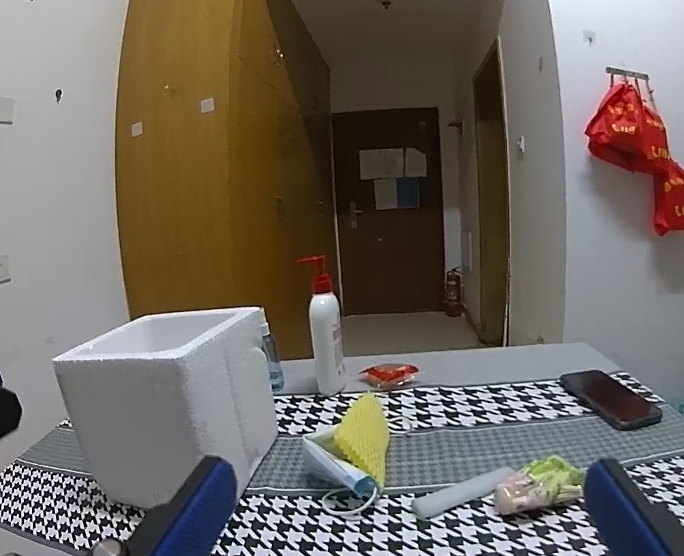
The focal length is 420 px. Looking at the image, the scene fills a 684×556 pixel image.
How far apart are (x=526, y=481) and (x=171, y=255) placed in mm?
1693

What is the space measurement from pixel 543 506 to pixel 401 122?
406.4 cm

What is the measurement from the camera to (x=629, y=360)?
1.38 metres

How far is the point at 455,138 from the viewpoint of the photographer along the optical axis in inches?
152.06

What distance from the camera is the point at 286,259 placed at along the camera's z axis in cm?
241.4

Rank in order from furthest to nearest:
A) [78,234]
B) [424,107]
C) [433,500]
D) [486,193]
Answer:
1. [424,107]
2. [486,193]
3. [78,234]
4. [433,500]

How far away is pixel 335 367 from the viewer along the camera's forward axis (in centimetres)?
59.5

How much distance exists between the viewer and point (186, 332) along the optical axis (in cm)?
48.0

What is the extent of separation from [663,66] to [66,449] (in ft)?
7.11

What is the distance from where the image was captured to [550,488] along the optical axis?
0.28m

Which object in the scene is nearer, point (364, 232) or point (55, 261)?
point (55, 261)

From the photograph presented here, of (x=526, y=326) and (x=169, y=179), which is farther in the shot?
(x=526, y=326)

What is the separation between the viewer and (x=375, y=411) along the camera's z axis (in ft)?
1.41

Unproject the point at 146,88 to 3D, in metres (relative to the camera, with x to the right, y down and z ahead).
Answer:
(-0.909, -0.875, 1.612)

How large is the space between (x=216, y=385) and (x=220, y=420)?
3.2 cm

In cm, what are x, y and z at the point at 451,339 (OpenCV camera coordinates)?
(87.1, 48.7, 323.0)

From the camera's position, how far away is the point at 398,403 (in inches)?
21.46
